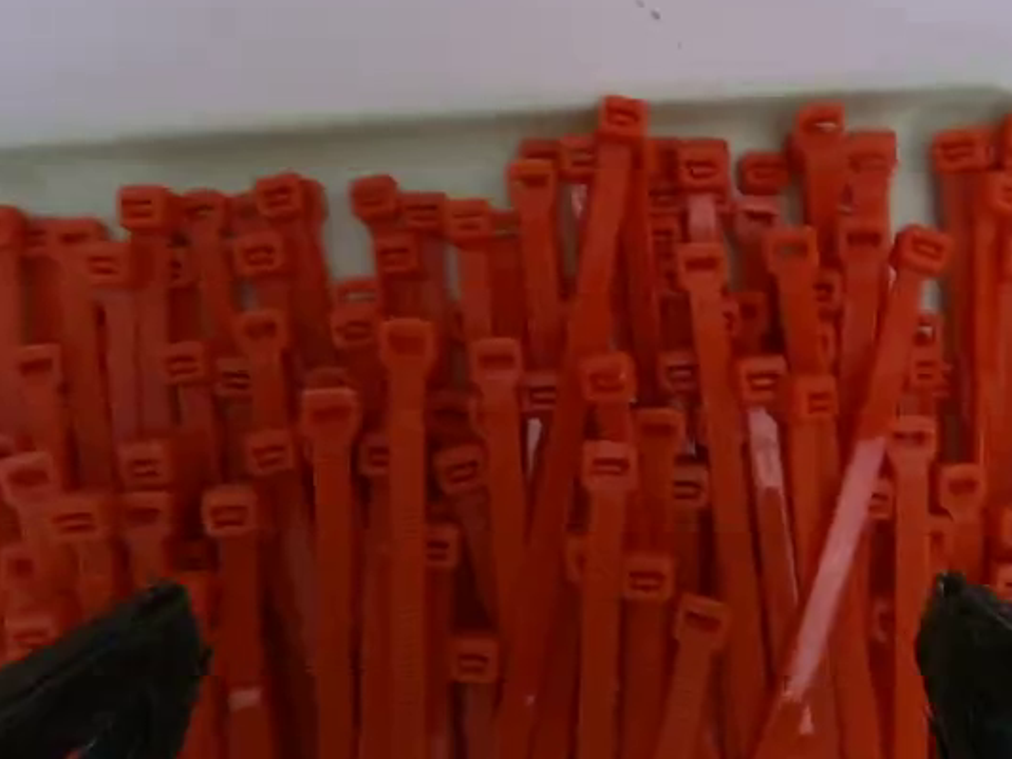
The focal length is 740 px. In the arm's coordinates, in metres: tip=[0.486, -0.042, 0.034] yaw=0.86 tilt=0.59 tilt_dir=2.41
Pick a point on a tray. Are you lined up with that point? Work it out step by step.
Tray: at (316, 148)
Going straight down, the gripper lands at: (559, 571)
Error right in the image ≈ -0.048 m
Error up in the image ≈ 0.082 m
Image right, in the arm's axes = (cos(yaw), sin(yaw)) = (cos(0.86), sin(0.86)) = (0.652, 0.758)
Image up, in the arm's axes = (-sin(yaw), cos(yaw)) = (-0.758, 0.652)
Move = error right × image right + error up × image up = -0.048 × (0.652, 0.758) + 0.082 × (-0.758, 0.652) = (-0.093, 0.017) m
Goal = tip + move = (0.486, -0.042) + (-0.093, 0.017) = (0.393, -0.025) m
Length of the move = √((-0.093)² + 0.017²) = 0.095 m
Lined up (within 0.02 m)? 0.095 ≥ 0.02, so no
